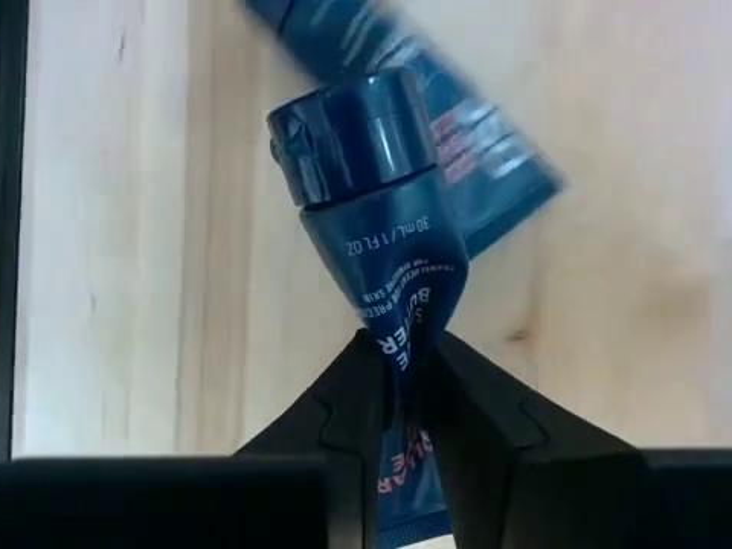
1. How big is the depth gap between the surface at (92,32) and the surface at (493,249) (cm)?
My estimate is 3.2 centimetres.
2. Let me know the depth of the surface at (711,194). Measure in cm.
It's about 12.9 centimetres away.
3. Let me know whether the surface at (327,110) is farther from the camera than 20 centimetres. True or false?
False
4. How far away does the surface at (282,211) sit from the point where this was shot (cm)?
About 15.8 centimetres.
5. How far into the scene is the surface at (166,89), counting from the camera (cm)?
The camera is 16.7 centimetres from the surface at (166,89).
6. Less than 12 centimetres from the camera: is that where the surface at (375,177) is? True or false?
True
